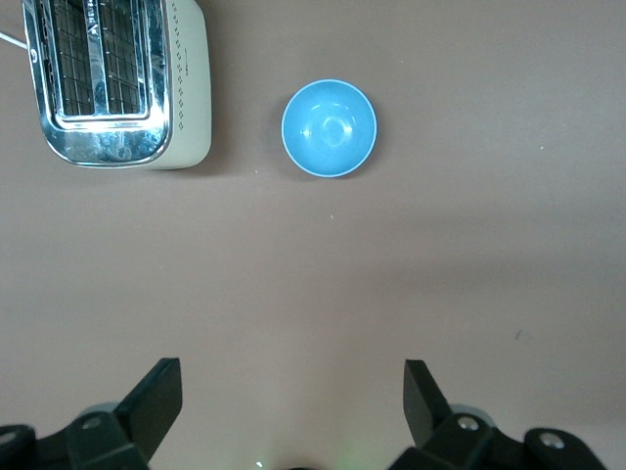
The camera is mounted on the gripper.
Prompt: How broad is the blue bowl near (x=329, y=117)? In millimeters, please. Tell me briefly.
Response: The blue bowl near (x=329, y=117): about 137 mm.

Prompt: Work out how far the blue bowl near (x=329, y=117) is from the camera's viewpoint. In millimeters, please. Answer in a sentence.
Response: The depth is 574 mm.

